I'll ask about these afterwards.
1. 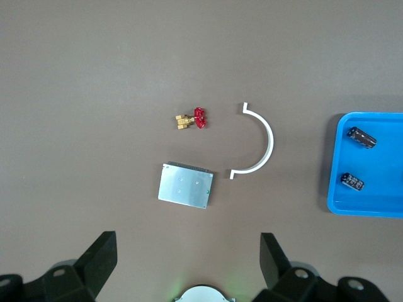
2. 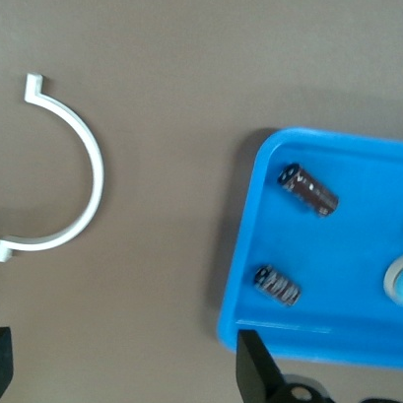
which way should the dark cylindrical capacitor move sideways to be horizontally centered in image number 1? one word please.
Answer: Left.
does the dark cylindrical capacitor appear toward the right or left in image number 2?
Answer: Right.
